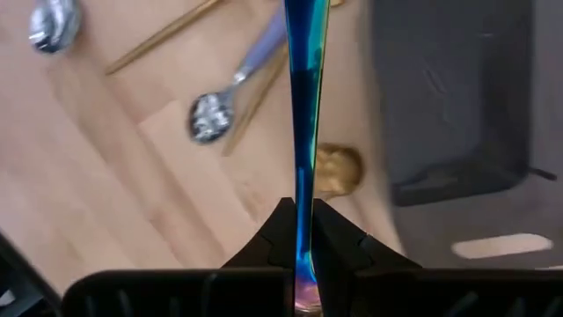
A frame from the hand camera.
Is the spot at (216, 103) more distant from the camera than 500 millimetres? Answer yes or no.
no
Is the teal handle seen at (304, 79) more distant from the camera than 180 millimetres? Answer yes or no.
no
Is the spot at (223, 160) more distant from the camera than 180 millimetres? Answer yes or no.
yes
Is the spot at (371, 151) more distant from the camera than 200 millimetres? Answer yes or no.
yes
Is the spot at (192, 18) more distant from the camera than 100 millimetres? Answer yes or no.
yes
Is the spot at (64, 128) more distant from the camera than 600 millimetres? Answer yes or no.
no
